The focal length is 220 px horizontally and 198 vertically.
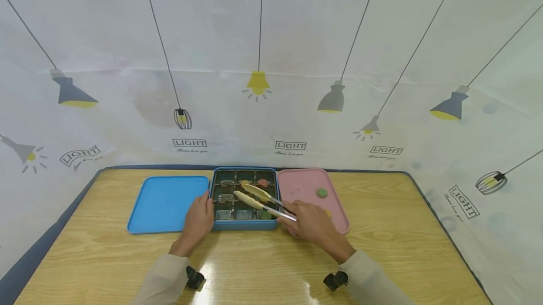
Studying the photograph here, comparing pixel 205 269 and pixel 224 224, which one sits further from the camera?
pixel 224 224

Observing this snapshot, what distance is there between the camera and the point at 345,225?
0.593 metres

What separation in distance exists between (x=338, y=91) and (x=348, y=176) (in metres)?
0.337

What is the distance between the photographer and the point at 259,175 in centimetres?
72.2

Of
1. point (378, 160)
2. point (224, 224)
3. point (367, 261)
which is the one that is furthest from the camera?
point (378, 160)

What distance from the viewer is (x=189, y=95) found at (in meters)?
0.516

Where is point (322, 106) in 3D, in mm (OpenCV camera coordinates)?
(129, -128, 551)

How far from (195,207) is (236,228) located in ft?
0.406

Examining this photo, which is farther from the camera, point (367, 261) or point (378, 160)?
point (378, 160)

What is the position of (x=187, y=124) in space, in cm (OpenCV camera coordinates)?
(-22.3, -8.4, 57.5)

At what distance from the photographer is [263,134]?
24.33 inches

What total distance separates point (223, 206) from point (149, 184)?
238 millimetres

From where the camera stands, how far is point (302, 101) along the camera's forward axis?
0.541 m

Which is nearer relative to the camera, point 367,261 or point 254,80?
point 367,261

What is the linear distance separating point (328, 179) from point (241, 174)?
27.8cm

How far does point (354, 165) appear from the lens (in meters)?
0.719

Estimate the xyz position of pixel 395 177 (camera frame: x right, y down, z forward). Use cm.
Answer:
(41.5, 9.4, 73.6)

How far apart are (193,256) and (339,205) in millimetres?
413

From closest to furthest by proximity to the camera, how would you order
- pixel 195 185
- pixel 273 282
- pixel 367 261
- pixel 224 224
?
pixel 367 261, pixel 273 282, pixel 224 224, pixel 195 185

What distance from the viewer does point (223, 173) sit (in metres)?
0.634

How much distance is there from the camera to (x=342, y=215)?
2.000 feet

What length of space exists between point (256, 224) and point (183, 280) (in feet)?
0.676

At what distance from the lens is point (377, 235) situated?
586 mm
